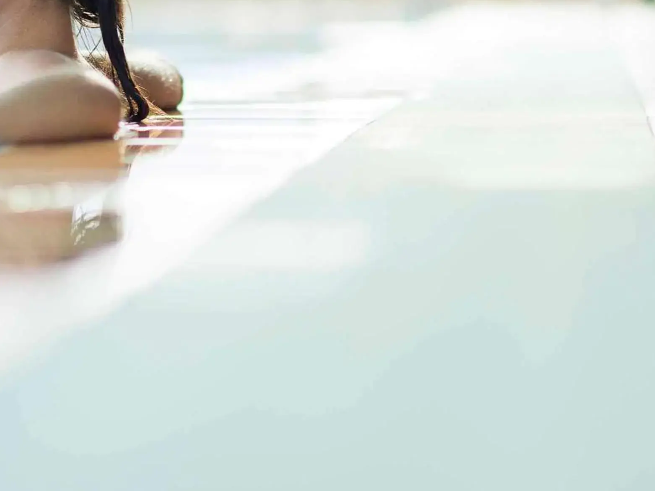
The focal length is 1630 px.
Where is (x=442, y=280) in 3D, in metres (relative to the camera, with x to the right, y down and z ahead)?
(0.09, 0.03, 1.26)

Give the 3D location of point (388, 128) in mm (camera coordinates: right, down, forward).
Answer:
(103, -196, 2740)

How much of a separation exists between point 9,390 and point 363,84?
3.24m

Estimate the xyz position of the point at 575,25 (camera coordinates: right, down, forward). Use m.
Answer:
(1.31, -1.17, 8.64)

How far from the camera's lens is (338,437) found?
2.62 ft

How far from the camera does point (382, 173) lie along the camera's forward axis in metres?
2.04

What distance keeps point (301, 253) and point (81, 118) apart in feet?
3.41

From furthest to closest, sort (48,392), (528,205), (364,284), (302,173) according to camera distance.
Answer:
(302,173) → (528,205) → (364,284) → (48,392)

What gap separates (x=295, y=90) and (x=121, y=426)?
3107 mm

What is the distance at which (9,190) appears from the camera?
1768 millimetres

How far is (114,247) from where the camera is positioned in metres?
1.39

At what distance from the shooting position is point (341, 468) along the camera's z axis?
2.47ft

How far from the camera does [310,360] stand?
3.20 ft

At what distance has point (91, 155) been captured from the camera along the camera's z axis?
2215 mm

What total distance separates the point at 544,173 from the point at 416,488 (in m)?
1.37

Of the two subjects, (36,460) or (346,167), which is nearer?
(36,460)

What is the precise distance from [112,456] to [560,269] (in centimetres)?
63

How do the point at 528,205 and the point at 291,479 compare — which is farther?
the point at 528,205

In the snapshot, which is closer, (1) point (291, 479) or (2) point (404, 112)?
(1) point (291, 479)

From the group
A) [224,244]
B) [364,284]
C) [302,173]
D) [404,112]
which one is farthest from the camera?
[404,112]

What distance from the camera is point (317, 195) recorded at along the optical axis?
6.00 ft

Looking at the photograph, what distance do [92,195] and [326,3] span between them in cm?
1322

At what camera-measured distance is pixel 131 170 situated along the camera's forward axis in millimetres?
2030
